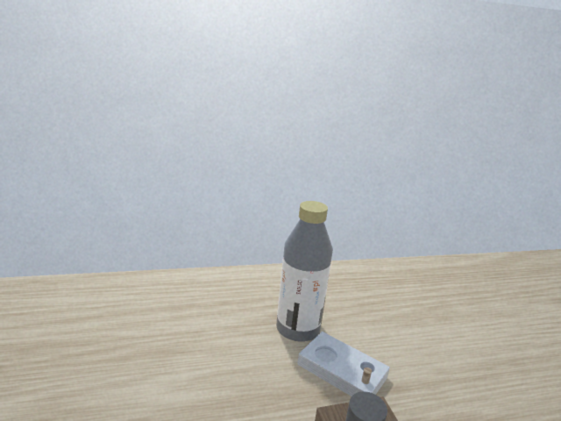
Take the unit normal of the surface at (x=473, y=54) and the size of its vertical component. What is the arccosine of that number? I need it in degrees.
~90 deg
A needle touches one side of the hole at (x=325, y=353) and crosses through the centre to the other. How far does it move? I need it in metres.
~0.024 metres
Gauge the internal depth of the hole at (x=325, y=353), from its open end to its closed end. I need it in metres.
~0.004 metres
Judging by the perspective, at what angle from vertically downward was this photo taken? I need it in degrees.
~66 deg
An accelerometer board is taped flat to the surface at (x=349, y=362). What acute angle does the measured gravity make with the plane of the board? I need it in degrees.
~90 deg
